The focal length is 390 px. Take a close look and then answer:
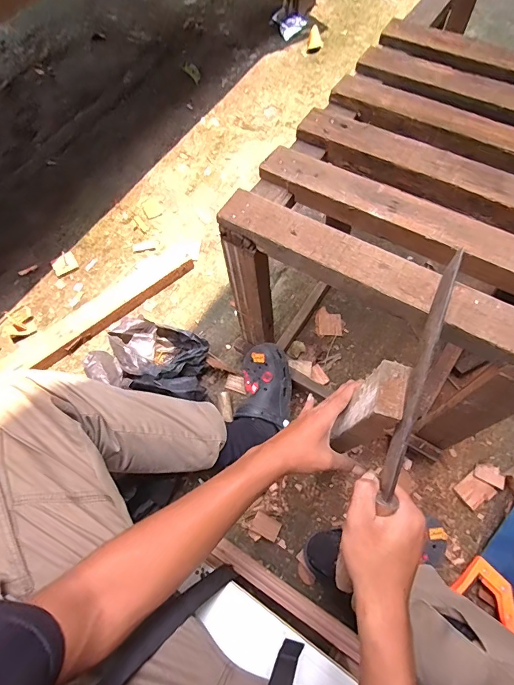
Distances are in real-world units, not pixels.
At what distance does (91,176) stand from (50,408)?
91.6cm

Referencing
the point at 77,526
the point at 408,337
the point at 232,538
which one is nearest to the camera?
the point at 77,526

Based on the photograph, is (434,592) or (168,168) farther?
(168,168)

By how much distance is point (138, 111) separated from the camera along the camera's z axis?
132.5cm

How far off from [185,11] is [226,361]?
158.0cm

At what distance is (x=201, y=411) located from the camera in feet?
2.216

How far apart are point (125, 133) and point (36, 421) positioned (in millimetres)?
1135

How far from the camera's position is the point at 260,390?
754mm

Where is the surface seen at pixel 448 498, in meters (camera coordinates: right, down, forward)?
(0.372, 0.305, 0.760)

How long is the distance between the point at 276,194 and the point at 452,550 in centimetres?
70.1

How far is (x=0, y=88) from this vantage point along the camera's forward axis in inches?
54.17

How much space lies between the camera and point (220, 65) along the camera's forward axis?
1.447 meters

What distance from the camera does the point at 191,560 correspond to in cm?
39.6

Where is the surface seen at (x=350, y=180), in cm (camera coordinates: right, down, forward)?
(13.1, -22.7, 54.7)

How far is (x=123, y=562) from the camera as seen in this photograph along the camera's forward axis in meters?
0.355

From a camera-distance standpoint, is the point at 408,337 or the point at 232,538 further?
the point at 408,337

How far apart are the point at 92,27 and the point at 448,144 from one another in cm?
163.1

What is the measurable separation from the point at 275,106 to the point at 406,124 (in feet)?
2.857

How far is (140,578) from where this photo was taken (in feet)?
1.166

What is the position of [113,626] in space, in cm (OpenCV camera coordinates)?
(-12.1, 24.0, 32.9)

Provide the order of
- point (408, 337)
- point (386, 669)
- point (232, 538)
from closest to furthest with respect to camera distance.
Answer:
point (386, 669) < point (232, 538) < point (408, 337)

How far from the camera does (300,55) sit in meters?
1.448

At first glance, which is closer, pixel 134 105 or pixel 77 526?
pixel 77 526
